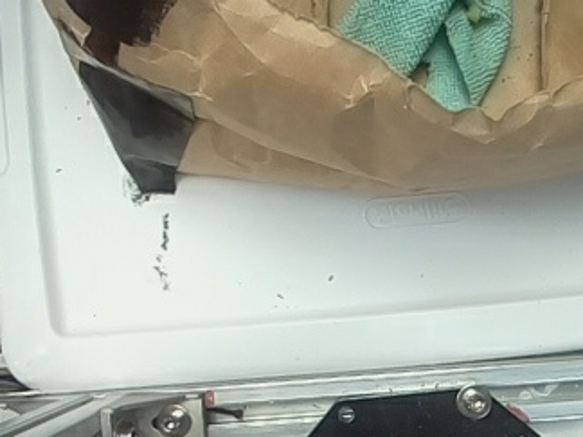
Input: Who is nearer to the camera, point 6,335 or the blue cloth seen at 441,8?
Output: blue cloth seen at 441,8
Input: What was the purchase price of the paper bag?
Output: The photo cannot show that.
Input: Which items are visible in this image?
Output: In view are a brown paper bag with a dark patch, a teal cloth, a white plastic surface with dark specks, and metal and black hardware with screws.
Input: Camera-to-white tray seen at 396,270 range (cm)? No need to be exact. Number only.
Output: 29
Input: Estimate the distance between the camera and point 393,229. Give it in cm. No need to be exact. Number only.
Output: 29
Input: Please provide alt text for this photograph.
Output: A crumpled brown paper bag with a cloth inside rests on a white plastic surface marked with dark specks.
